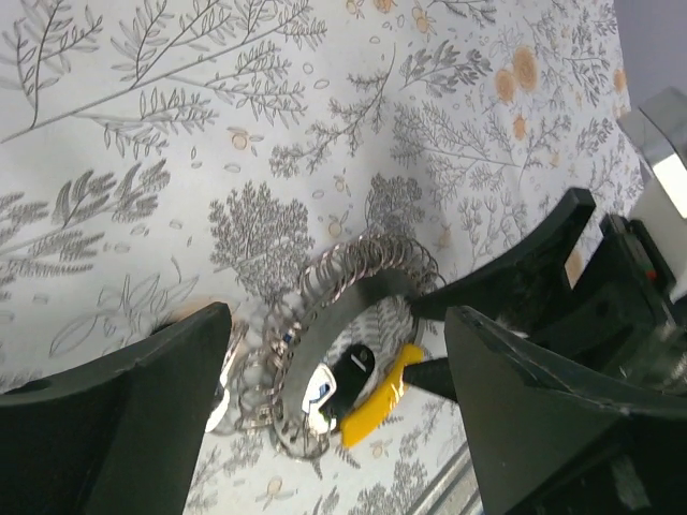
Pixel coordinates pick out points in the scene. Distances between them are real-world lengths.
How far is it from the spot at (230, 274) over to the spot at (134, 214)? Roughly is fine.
5 cm
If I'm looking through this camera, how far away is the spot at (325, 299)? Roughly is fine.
23 cm
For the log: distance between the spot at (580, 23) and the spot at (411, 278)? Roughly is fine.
37 cm
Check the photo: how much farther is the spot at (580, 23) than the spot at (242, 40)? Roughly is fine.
23 cm
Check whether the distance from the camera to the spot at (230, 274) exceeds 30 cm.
No
